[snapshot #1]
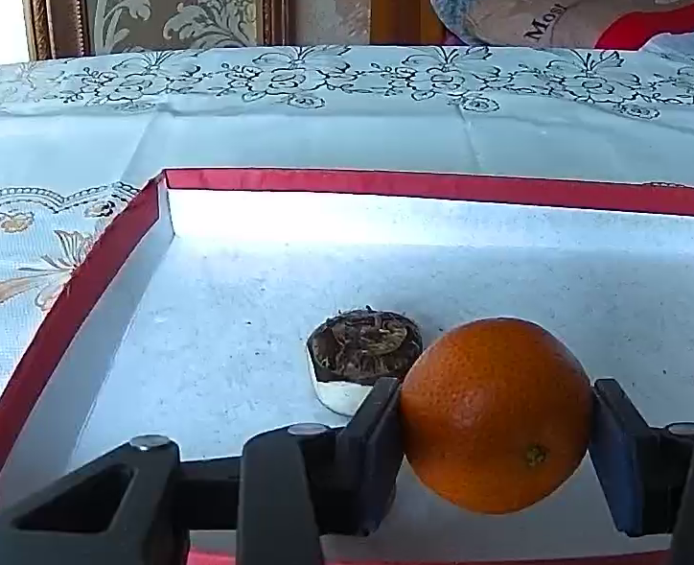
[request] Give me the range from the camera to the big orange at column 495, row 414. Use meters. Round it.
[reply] 0.13
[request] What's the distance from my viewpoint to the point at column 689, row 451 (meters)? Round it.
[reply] 0.10
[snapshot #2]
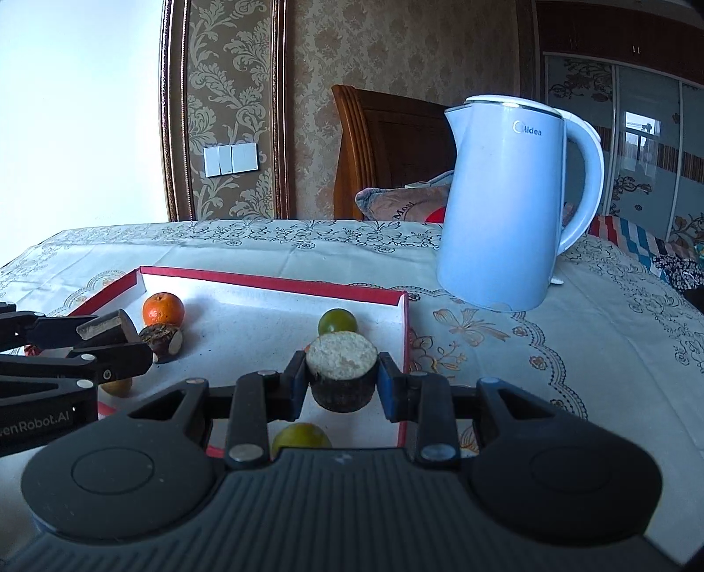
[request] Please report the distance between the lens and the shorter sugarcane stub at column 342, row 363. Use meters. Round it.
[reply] 0.13
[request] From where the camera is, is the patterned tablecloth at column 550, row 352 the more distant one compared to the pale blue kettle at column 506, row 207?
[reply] no
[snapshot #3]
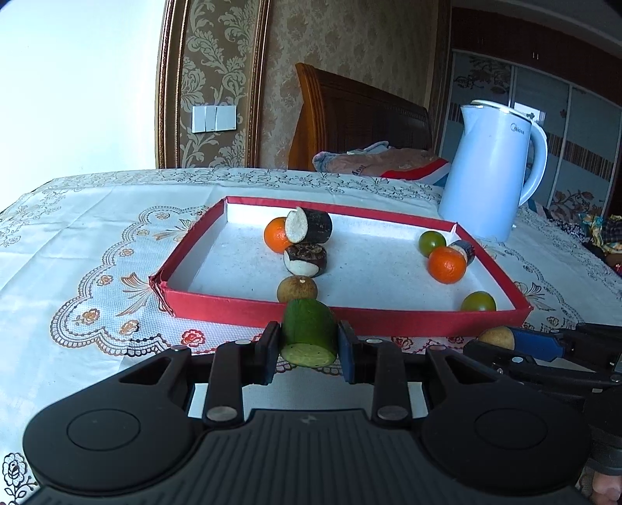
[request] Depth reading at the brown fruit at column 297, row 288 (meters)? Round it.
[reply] 0.22
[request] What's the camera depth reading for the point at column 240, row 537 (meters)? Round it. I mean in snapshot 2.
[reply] 0.03
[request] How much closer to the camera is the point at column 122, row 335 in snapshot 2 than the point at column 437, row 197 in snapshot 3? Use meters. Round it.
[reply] 0.46
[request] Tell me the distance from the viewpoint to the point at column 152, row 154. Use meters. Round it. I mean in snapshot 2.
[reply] 0.77
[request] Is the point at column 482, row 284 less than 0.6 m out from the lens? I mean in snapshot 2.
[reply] yes
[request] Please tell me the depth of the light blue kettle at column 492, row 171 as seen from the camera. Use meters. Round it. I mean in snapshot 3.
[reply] 0.39
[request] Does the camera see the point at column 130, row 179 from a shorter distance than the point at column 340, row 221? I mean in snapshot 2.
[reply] no
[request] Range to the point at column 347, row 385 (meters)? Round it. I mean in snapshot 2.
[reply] 0.12
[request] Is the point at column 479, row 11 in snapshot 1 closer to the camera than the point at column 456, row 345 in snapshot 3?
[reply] no
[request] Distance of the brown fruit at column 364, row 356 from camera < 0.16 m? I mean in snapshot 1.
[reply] no
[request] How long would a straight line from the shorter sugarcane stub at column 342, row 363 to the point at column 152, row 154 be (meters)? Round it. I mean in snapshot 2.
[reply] 0.93
